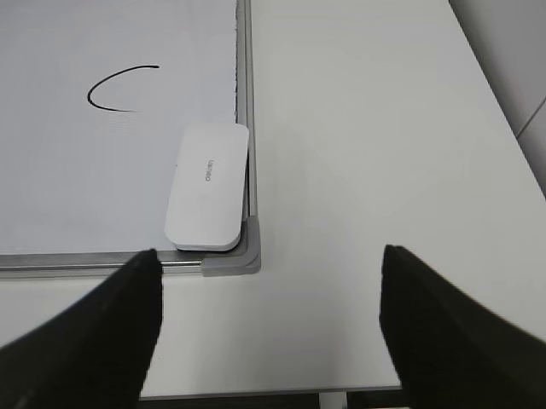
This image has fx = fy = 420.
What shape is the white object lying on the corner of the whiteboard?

A rectangle with rounded corners

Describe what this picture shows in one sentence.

A small whiteboard with a curved black pen mark lies on a white table, with a white rounded block resting on its corner and two dark, blurry gripper fingers at the bottom of the view.

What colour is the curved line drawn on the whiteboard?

The curved line is black.

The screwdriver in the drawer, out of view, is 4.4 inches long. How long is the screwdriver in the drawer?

The screwdriver in the drawer is 4.4 inches long.

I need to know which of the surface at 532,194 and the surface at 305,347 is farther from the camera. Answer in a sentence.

Comparing the surface at 305,347 and the surface at 532,194, the more distant object is the surface at 532,194.

